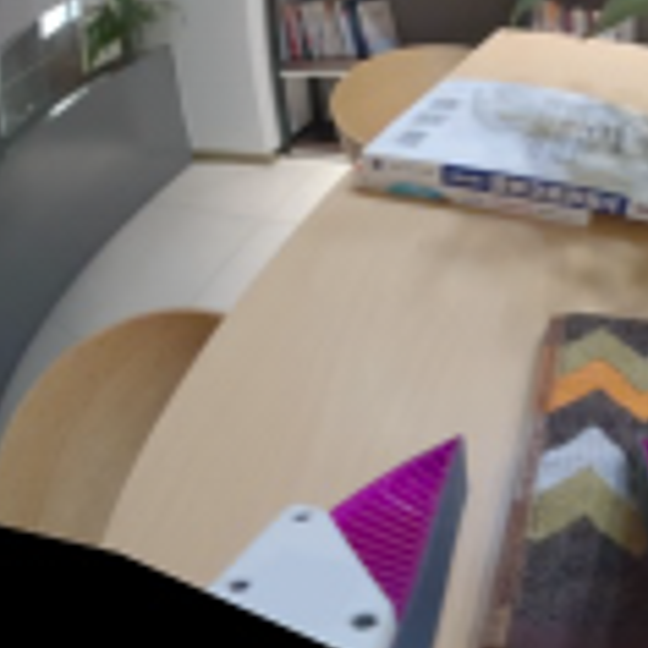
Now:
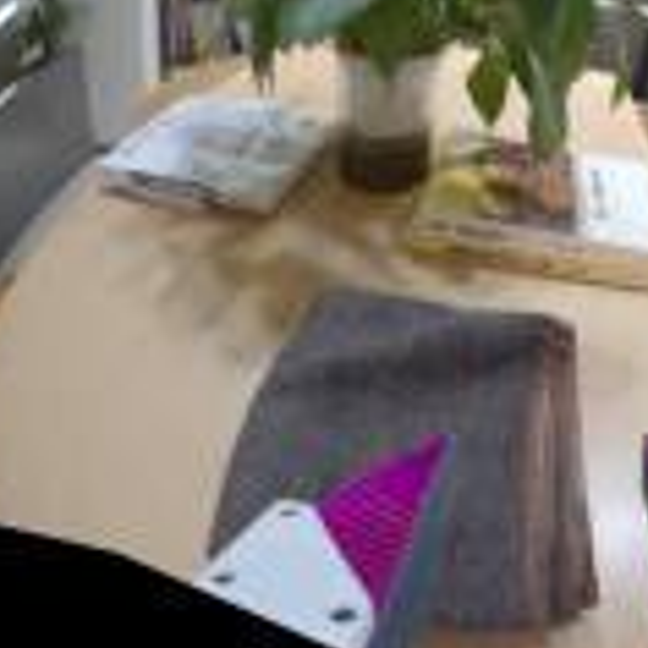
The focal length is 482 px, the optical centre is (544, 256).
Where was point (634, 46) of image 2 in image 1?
out of view
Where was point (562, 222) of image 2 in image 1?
out of view
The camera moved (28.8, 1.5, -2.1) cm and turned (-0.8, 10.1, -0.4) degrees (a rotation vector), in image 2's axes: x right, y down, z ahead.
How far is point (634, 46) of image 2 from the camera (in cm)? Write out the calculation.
Match in image 1: out of view, so can't triangulate
Depth by eye ≈ 183.5 cm
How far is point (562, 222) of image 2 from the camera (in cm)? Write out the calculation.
Match in image 1: out of view, so can't triangulate
Depth by eye ≈ 38.3 cm
